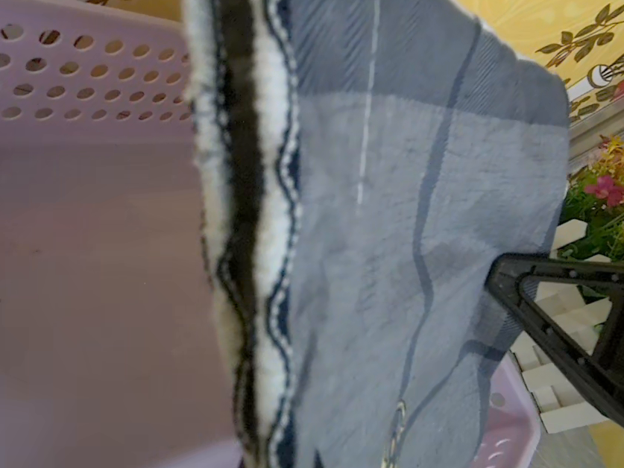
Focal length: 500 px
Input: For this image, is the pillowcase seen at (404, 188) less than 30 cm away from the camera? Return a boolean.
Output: true
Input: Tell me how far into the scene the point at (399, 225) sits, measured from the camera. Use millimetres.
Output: 129 mm
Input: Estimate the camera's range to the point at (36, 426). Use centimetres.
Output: 18.5 cm
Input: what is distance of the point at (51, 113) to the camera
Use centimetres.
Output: 22.1 cm
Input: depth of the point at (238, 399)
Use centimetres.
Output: 6.4 cm
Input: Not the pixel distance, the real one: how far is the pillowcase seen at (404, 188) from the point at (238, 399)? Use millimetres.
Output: 76 mm
